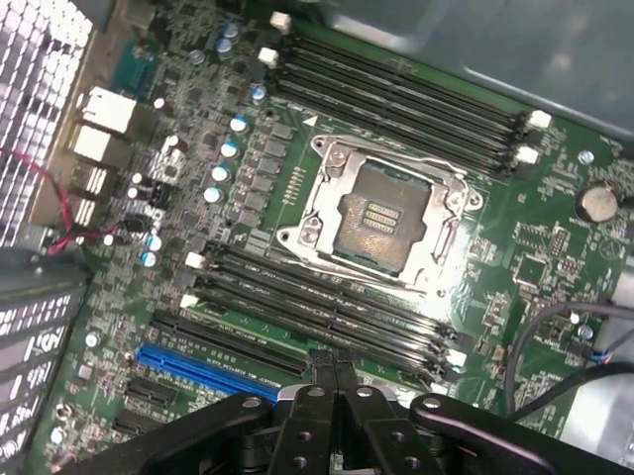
Prompt: Which would the camera see as farther away: the surface at (501, 183) or the surface at (619, 38)? Use a full sentence.
Response: Between the surface at (619, 38) and the surface at (501, 183), the one that lies farther from the camera is the surface at (501, 183).

Prompt: How far away does the surface at (169, 328) sit from the point where this was shot in centimeters? Use a full sentence.
Response: The surface at (169, 328) is at a depth of 21.1 cm.

Prompt: How much distance separates the camera from the surface at (557, 305) in centimeters? Use a full sentence.
Response: Relative to the camera, the surface at (557, 305) sits at a depth of 20.1 cm.

